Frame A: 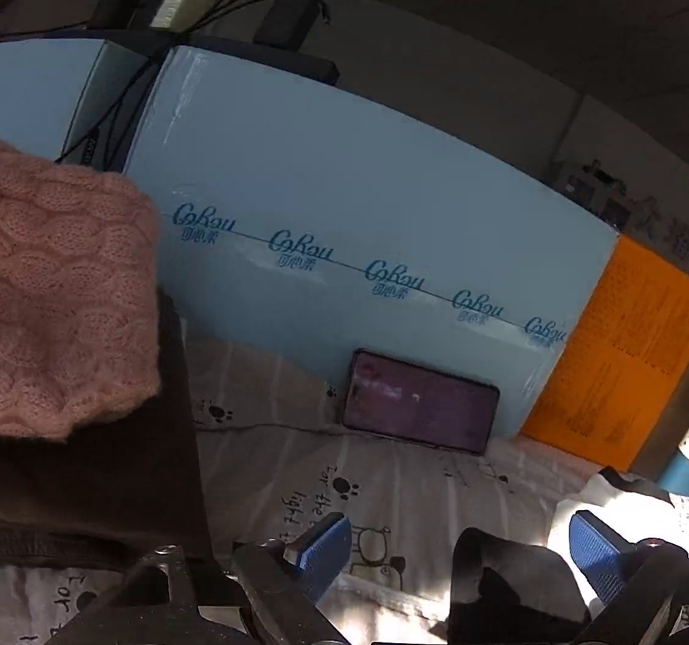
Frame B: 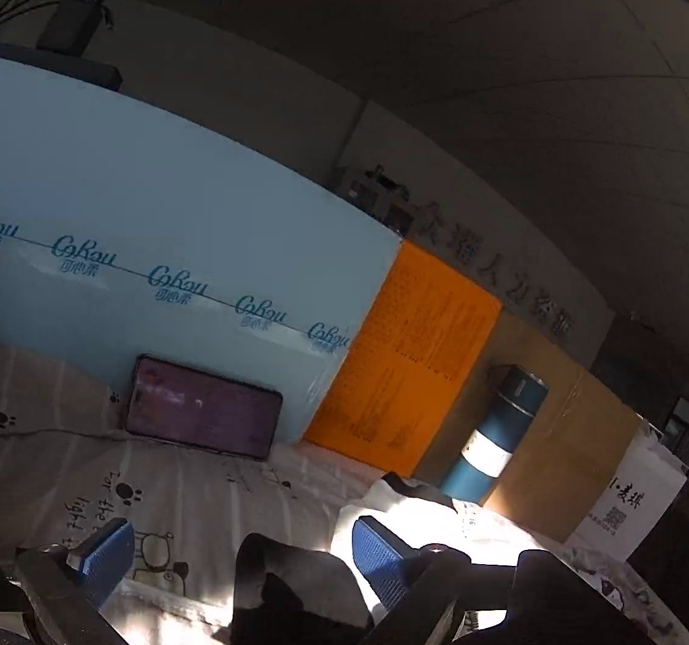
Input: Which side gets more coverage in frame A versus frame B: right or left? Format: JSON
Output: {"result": "left"}
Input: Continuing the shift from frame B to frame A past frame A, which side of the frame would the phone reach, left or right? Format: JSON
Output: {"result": "right"}
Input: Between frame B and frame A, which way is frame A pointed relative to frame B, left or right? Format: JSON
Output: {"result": "left"}
